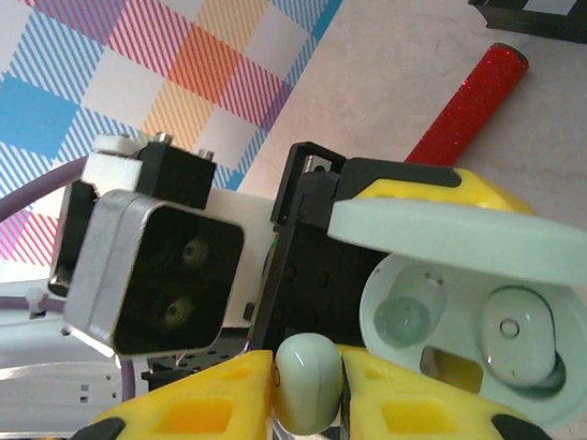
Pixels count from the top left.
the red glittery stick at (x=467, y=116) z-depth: 376 mm
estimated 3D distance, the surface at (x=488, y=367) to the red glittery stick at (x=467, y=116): 325 mm
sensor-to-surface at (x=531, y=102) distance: 366 mm
